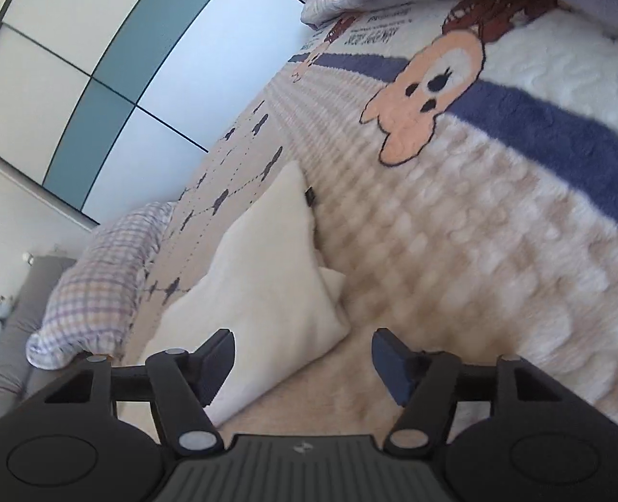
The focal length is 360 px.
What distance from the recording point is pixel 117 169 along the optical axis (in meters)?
1.680

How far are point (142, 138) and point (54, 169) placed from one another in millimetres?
598

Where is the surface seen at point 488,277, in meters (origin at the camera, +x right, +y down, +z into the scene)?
(0.071, 0.011, 0.130)

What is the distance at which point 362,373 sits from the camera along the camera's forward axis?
161mm

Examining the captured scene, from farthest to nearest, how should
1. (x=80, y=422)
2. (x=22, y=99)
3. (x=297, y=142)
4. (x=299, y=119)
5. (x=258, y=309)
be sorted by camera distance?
(x=22, y=99)
(x=299, y=119)
(x=297, y=142)
(x=258, y=309)
(x=80, y=422)

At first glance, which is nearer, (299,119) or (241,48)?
(299,119)

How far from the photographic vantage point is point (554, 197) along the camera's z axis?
116 mm

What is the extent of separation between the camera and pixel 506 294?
11.9 centimetres

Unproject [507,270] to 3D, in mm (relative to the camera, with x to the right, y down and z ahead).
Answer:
(76, 8, 123)

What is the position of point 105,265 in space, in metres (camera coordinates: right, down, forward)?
(-0.614, 0.045, 0.959)

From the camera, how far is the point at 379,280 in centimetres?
18.8

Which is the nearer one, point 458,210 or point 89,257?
point 458,210

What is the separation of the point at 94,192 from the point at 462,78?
201.0 cm

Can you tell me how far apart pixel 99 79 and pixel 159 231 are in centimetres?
94.3

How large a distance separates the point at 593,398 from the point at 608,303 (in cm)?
3.0

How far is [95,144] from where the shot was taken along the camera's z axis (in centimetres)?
158.4

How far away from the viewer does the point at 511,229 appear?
129mm

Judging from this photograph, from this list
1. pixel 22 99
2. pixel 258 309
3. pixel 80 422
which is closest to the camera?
pixel 80 422

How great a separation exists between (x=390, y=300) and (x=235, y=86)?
1639 mm

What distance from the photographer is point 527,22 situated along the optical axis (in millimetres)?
163

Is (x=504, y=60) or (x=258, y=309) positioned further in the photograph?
(x=258, y=309)

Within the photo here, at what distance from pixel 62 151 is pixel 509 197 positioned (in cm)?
208.2

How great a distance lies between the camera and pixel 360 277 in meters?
0.203
